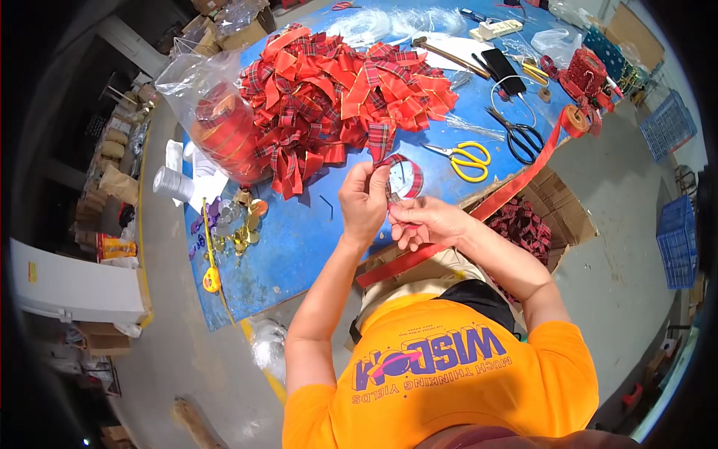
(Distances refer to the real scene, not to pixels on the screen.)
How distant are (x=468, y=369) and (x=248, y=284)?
1.779ft

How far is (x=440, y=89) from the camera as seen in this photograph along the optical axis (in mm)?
477

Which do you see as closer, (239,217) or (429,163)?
(429,163)

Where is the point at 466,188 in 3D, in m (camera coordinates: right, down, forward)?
(0.232, -0.078, 0.481)

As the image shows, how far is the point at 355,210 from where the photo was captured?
0.314 metres

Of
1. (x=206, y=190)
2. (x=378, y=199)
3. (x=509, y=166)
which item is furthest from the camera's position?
(x=206, y=190)

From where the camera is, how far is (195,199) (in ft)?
2.147

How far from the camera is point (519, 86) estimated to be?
0.465 meters

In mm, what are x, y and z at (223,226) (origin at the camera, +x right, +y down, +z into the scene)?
(-412, 9, 589)

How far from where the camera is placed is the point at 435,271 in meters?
0.522

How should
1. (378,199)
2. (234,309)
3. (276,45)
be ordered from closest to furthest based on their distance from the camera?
(378,199), (276,45), (234,309)

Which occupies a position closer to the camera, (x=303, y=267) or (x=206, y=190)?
(x=303, y=267)

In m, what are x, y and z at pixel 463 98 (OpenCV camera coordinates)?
(0.273, -0.342, 0.520)

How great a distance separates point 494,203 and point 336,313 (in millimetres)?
481

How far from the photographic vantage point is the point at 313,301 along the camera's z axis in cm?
33.9

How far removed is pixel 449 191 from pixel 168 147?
4.402 feet

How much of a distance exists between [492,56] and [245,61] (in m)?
1.062

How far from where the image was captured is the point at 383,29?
0.625m

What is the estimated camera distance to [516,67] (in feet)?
1.572

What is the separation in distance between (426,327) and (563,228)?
92.4 cm

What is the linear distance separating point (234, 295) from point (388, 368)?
49.9cm

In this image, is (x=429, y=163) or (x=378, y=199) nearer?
(x=378, y=199)

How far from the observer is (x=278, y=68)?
0.364 metres
